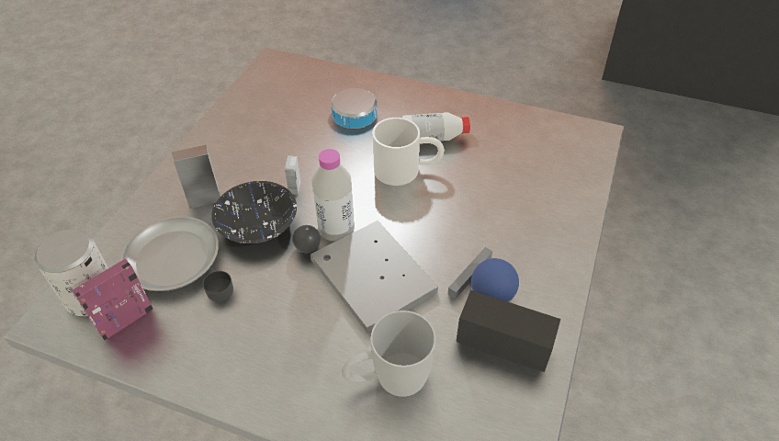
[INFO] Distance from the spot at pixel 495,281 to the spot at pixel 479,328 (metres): 0.074
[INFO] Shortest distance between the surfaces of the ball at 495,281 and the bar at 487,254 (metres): 0.008
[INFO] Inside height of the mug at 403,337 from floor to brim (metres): 0.088
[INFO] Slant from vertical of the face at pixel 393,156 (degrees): 0
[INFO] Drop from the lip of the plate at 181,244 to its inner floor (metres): 0.014
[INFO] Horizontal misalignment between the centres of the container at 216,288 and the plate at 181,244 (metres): 0.101
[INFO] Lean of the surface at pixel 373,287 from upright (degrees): 90
